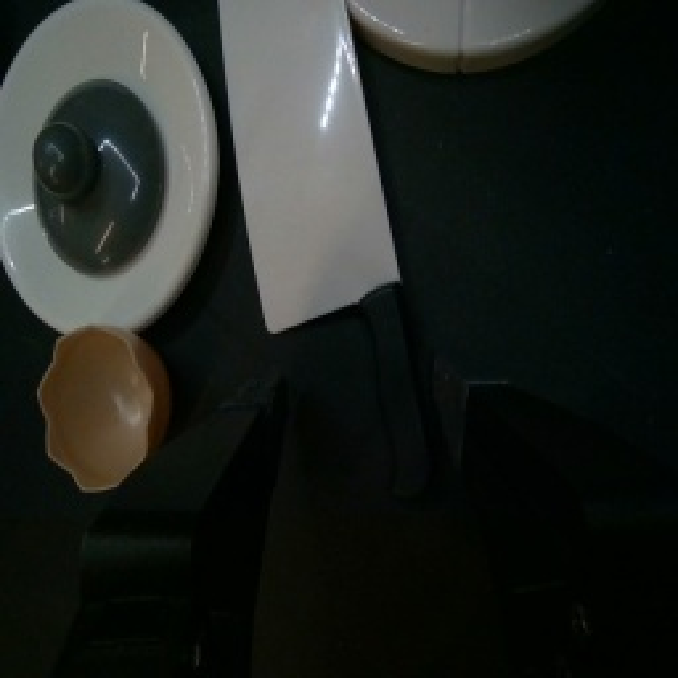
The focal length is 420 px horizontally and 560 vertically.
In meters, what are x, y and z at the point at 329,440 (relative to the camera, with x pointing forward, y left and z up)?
(0.134, 0.004, -0.025)

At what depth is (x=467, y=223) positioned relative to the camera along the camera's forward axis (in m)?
0.130

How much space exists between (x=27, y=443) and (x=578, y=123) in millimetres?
208

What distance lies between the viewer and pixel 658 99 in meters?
0.122

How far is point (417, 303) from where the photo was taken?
0.132 meters

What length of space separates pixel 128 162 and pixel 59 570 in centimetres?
11.4

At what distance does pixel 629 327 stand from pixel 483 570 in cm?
6.9

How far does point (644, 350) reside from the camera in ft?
0.395

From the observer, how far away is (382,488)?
131mm

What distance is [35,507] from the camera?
0.505 ft

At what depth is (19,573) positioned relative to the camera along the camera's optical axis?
0.155m

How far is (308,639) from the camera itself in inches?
5.30

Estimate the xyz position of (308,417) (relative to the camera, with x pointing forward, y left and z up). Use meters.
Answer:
(0.135, 0.011, -0.019)

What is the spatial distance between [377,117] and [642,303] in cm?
9.1
